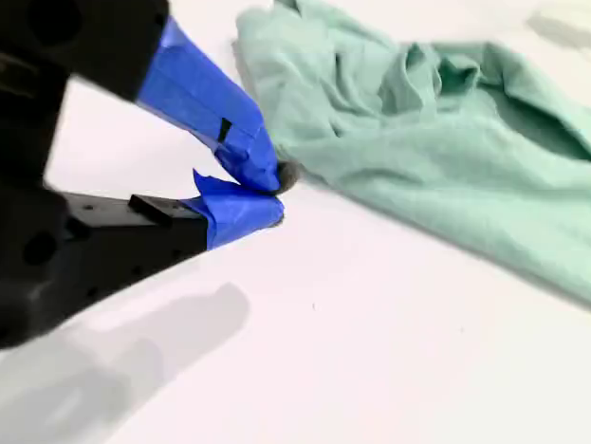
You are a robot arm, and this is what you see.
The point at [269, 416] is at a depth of 5.3 inches.
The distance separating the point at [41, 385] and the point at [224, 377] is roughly 2.3 inches.
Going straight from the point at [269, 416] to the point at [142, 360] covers 1.9 inches.
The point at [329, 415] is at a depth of 5.3 inches.
